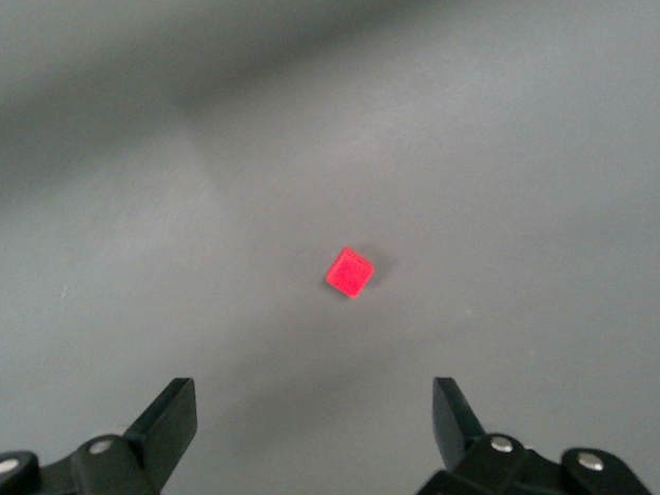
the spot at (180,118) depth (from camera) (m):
0.43
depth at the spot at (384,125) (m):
0.42
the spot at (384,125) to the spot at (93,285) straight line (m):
0.36
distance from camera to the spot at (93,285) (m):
0.45
